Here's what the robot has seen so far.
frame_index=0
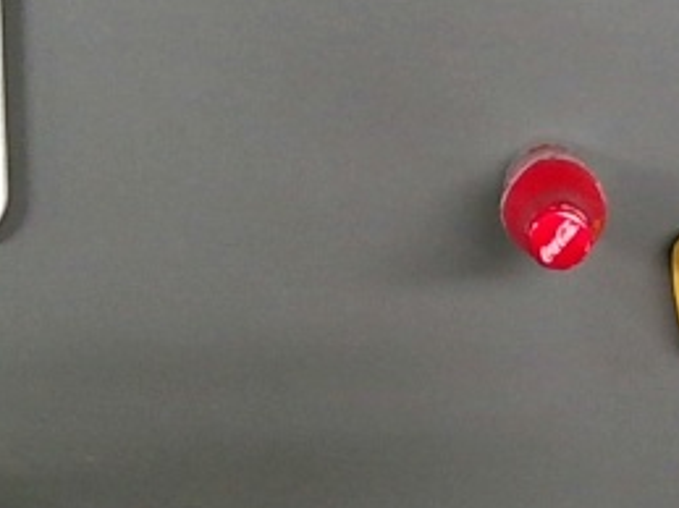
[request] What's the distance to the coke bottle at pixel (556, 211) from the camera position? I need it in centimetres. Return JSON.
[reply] {"estimate_cm": 41.9}
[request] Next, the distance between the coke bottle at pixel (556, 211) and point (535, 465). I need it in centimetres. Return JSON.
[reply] {"estimate_cm": 25.9}
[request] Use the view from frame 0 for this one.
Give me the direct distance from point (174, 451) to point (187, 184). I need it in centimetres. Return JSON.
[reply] {"estimate_cm": 16.9}
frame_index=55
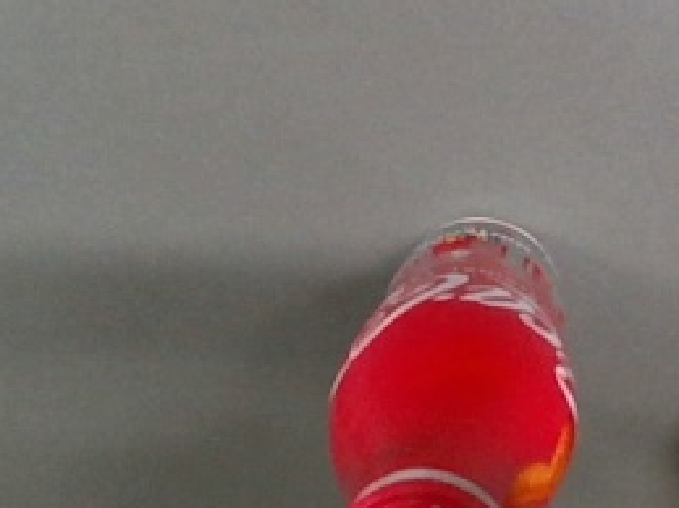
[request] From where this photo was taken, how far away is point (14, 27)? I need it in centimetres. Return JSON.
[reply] {"estimate_cm": 32.0}
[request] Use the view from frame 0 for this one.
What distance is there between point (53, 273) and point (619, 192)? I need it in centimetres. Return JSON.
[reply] {"estimate_cm": 34.8}
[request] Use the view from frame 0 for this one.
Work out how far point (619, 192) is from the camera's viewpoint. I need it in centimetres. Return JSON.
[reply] {"estimate_cm": 58.7}
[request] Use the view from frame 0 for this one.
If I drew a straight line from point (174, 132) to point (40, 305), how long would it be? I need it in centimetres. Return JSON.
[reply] {"estimate_cm": 13.8}
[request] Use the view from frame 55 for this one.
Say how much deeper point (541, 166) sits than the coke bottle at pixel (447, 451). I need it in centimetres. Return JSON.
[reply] {"estimate_cm": 14.5}
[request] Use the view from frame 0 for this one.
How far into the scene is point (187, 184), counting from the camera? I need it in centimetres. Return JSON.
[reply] {"estimate_cm": 62.9}
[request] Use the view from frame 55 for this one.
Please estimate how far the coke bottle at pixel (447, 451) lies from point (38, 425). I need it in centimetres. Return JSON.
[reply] {"estimate_cm": 21.8}
